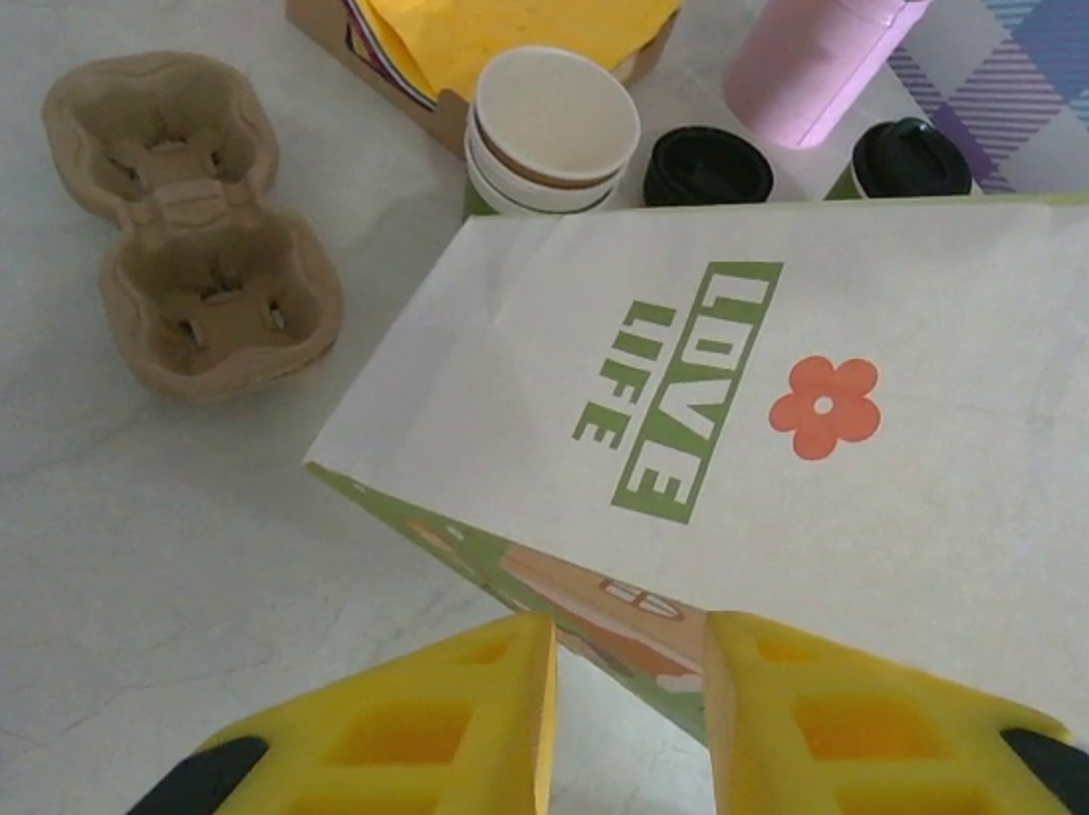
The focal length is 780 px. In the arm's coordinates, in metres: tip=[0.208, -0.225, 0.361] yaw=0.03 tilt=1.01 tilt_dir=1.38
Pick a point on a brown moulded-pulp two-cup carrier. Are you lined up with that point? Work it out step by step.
Brown moulded-pulp two-cup carrier: pixel (223, 298)
Where the gripper would land if lowered straight down: (387, 765)
Offset right in the image ≈ -0.123 m
Offset up in the image ≈ 0.230 m
Image right, in the arm's axes = (cos(yaw), sin(yaw)) = (cos(0.03), sin(0.03)) = (1.000, 0.030)
Image up, in the arm's axes = (-sin(yaw), cos(yaw)) = (-0.030, 1.000)
Move = offset right · image right + offset up · image up = -0.123 · (1.000, 0.030) + 0.230 · (-0.030, 1.000) = (-0.130, 0.226) m
New position = tip + move = (0.208, -0.225) + (-0.130, 0.226) = (0.078, 0.001) m
Distance to move = √((-0.130)² + 0.226²) = 0.261 m
Lined up (within 0.02 m)? 0.261 ≥ 0.02, so no
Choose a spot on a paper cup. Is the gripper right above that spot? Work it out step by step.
Paper cup: pixel (552, 114)
Where the gripper would land if lowered straight down: (387, 765)
Offset right in the image ≈ 0.029 m
Offset up in the image ≈ 0.294 m
Image right, in the arm's axes = (cos(yaw), sin(yaw)) = (cos(0.03), sin(0.03)) = (1.000, 0.030)
Image up, in the arm's axes = (-sin(yaw), cos(yaw)) = (-0.030, 1.000)
Move = offset right · image right + offset up · image up = 0.029 · (1.000, 0.030) + 0.294 · (-0.030, 1.000) = (0.020, 0.295) m
New position = tip + move = (0.208, -0.225) + (0.020, 0.295) = (0.228, 0.070) m
Distance to move = √(0.020² + 0.295²) = 0.296 m
Lined up (within 0.02 m)? 0.296 ≥ 0.02, so no
